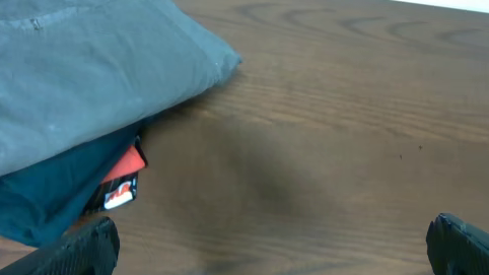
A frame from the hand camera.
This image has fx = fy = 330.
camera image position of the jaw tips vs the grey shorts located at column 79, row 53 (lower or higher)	lower
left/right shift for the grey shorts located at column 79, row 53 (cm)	left by 18.9
